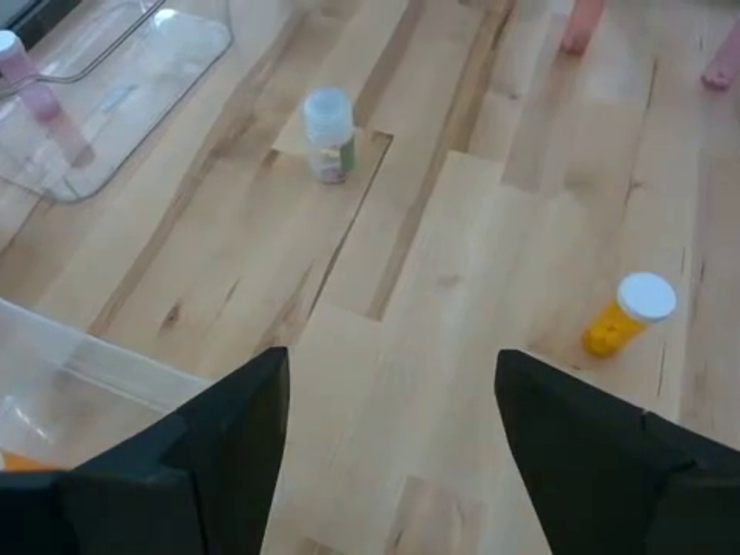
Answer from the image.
fingertips to the orange bottle seen at (623, 315), forward component along the approach axis only?
Answer: 13.9 cm.
left or right to line up w/ the orange bottle seen at (623, 315)?
Answer: Right.
